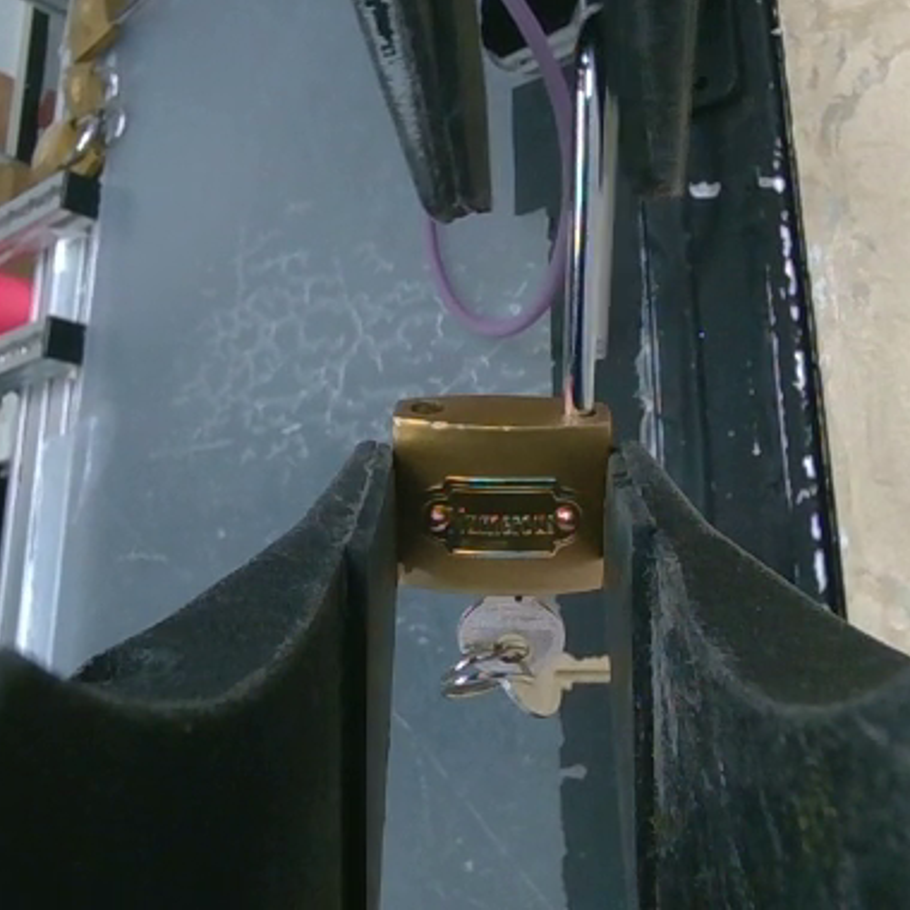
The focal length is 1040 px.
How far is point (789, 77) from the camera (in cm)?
40.8
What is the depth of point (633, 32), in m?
0.125
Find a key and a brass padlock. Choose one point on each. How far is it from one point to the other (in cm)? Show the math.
Key: at (537, 693), depth ≈ 16.2 cm
Brass padlock: at (501, 456), depth ≈ 14.0 cm
Offset across the image ≈ 4.0 cm
Depth offset = 16.2 − 14.0 = 2.2 cm
Total distance = √(offset across the image² + depth offset²) = √(4.0² + 2.2²) = 4.6 cm
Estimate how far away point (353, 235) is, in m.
0.547
